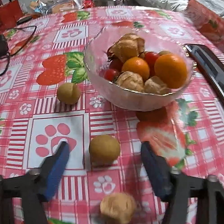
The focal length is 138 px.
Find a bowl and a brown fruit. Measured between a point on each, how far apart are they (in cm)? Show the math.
Bowl: pixel (99, 77), depth ≈ 11.5 cm
Brown fruit: pixel (104, 149), depth ≈ 10.8 cm
Gap across the image ≈ 6.0 cm
Depth gap = 11.5 − 10.8 = 0.7 cm
Distance = √(gap across the image² + depth gap²) = √(6.0² + 0.7²) = 6.0 cm
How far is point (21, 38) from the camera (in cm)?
29.4
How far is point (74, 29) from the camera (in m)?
0.278
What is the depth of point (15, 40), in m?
0.298
